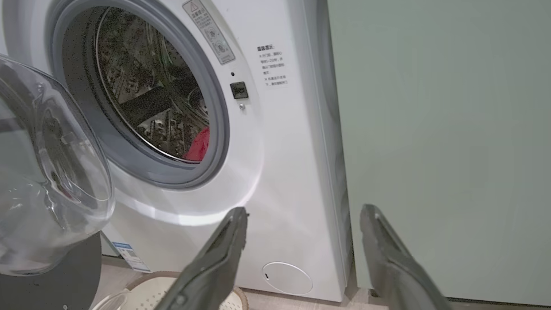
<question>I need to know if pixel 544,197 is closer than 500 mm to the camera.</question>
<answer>yes</answer>
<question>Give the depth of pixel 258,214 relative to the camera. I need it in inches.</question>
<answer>19.4 in</answer>
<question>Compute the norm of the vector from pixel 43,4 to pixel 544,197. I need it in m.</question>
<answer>0.737 m</answer>
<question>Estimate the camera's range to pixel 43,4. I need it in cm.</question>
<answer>42.5 cm</answer>
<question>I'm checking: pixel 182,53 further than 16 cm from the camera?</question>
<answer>yes</answer>
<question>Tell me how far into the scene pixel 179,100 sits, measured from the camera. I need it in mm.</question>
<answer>773 mm</answer>
